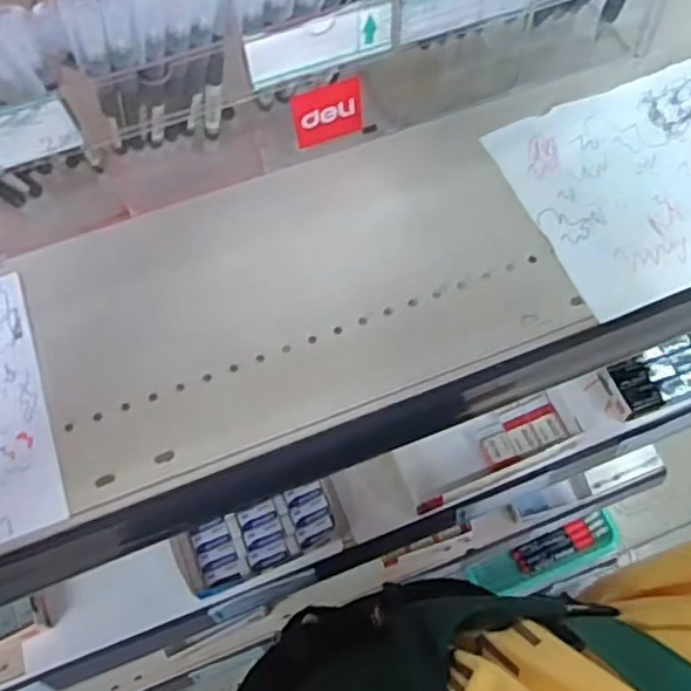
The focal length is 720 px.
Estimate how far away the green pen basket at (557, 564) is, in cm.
128.1
